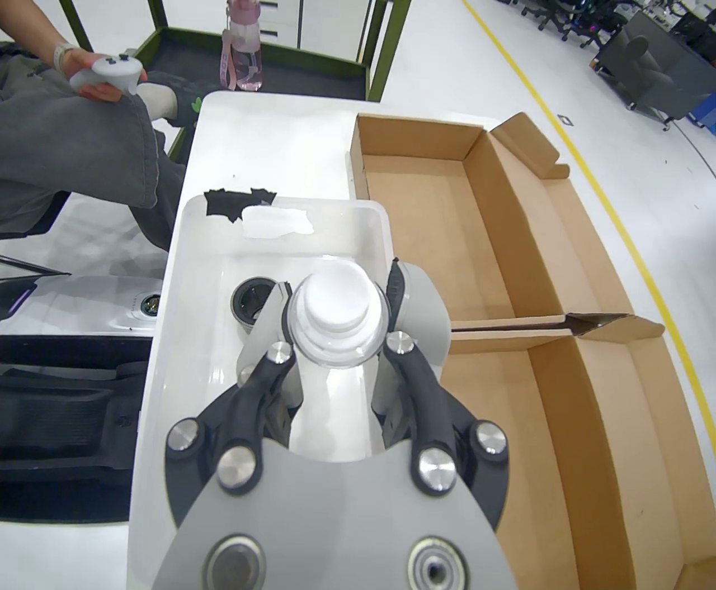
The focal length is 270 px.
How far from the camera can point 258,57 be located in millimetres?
697

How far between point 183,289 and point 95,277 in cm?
50.1

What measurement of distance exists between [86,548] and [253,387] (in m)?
0.605

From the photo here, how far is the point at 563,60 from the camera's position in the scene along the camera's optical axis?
2.351 m

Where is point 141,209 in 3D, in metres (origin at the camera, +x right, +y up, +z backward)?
(-0.404, 0.143, -0.510)

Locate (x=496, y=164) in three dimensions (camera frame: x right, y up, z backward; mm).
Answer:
(224, 180, -393)

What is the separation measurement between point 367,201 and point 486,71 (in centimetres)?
242.3

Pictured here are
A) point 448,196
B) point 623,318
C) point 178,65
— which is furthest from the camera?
point 178,65

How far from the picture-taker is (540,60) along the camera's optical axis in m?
2.203

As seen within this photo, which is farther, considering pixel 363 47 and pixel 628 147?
pixel 628 147

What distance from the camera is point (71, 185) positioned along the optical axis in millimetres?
336

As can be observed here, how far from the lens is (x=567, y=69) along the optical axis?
227.7 centimetres

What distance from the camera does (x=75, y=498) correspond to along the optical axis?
0.431 meters

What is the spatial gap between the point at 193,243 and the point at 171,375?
124mm

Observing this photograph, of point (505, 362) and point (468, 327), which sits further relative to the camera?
point (505, 362)

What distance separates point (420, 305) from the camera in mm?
103

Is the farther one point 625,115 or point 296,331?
point 625,115

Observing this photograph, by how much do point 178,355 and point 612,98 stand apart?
12.355ft

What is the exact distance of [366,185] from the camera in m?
0.331

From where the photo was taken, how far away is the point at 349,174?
42.2 centimetres

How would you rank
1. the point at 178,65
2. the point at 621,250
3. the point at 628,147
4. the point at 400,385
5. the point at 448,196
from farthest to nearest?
the point at 628,147, the point at 621,250, the point at 178,65, the point at 448,196, the point at 400,385

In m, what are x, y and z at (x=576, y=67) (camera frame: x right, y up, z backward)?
(2.247, 2.118, -2.351)

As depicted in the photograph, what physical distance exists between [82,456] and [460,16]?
369.6 cm
